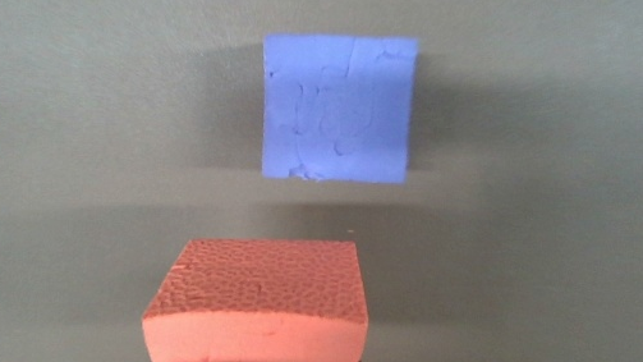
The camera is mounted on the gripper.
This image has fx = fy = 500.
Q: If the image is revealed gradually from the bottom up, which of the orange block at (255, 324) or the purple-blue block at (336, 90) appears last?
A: the purple-blue block
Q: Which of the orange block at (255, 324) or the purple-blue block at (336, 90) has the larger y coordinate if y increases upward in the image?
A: the purple-blue block
